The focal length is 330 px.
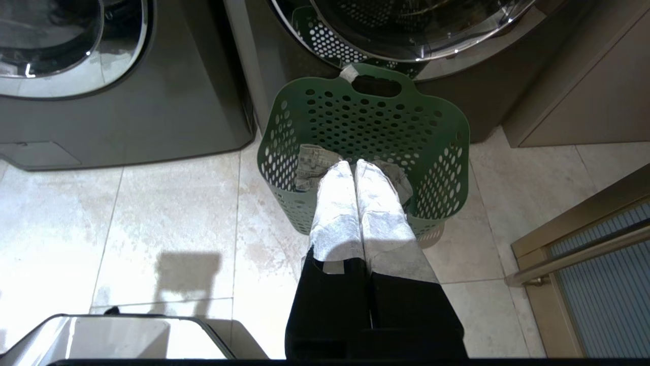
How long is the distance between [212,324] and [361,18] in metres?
0.712

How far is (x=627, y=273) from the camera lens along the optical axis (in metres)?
0.549

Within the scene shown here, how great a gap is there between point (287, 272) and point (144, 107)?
50.3 cm

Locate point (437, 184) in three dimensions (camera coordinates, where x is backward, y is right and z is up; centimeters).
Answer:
(-73.3, 24.7, -0.4)

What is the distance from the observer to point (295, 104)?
0.729 meters

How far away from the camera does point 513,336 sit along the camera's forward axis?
0.749 metres

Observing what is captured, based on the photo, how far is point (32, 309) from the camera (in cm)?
76.5

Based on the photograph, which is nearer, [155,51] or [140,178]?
[155,51]

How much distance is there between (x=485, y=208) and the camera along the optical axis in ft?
2.916

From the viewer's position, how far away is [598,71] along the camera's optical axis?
709mm

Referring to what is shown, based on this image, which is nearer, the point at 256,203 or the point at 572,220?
the point at 572,220

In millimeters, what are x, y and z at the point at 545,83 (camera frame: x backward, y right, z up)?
(-797, 531, 240)

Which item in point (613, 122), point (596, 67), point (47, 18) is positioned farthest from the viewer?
point (613, 122)

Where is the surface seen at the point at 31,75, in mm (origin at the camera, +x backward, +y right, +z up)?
(-614, -552, 199)

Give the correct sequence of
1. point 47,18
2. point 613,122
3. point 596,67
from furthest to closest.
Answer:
point 613,122 > point 596,67 > point 47,18

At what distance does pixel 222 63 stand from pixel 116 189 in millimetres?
497

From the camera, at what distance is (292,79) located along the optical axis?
69.3 cm

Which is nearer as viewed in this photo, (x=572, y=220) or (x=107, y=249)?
(x=572, y=220)

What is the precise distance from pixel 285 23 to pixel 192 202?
21.51 inches

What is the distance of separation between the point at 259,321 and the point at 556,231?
671 mm

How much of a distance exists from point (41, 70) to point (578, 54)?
1075mm

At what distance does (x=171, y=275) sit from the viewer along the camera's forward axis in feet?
2.635

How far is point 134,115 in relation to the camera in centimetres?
75.8
